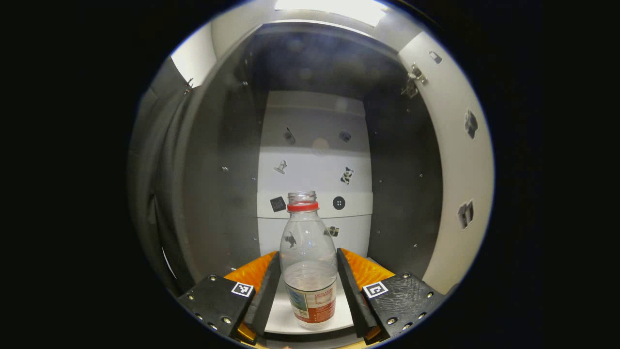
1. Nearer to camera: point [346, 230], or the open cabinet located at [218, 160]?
the open cabinet located at [218, 160]
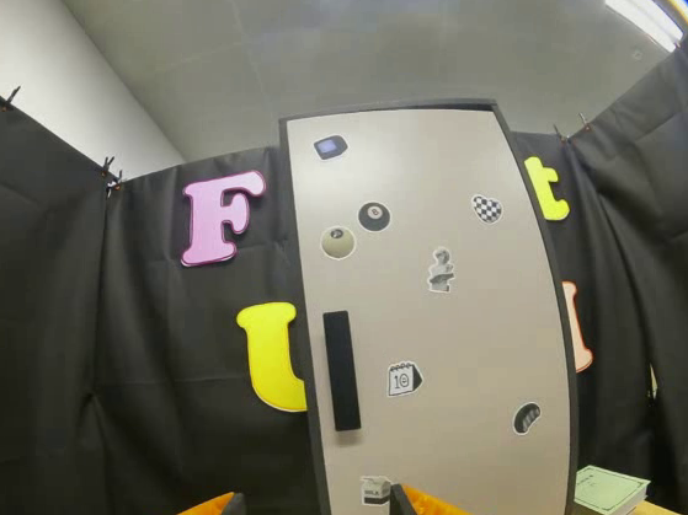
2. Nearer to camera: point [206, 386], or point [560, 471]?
point [560, 471]
